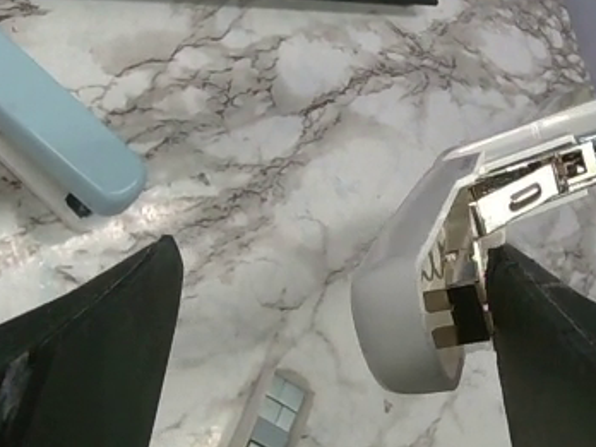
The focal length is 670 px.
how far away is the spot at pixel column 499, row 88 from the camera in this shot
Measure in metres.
0.577
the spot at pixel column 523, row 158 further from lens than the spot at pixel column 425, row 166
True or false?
False.
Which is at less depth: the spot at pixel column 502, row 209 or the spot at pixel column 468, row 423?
spot at pixel column 502, row 209
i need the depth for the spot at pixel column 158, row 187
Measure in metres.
0.364
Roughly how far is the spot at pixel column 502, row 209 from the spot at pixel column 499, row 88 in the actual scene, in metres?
0.420
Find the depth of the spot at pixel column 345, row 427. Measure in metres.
0.405
